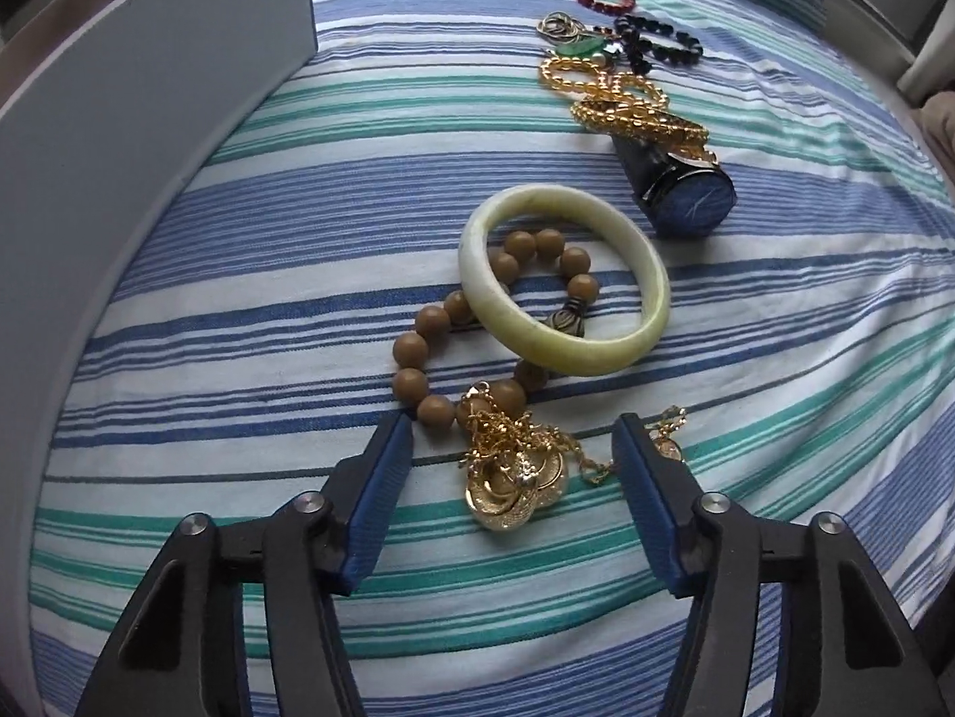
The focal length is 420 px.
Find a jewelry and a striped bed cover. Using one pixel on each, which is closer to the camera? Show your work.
Jewelry: at (514, 328), depth ≈ 12.3 cm
Striped bed cover: at (826, 350), depth ≈ 16.4 cm
Compare the depths: 12.3 < 16.4
Answer: jewelry
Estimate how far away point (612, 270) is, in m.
0.161
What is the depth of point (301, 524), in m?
0.067
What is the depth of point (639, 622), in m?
0.105
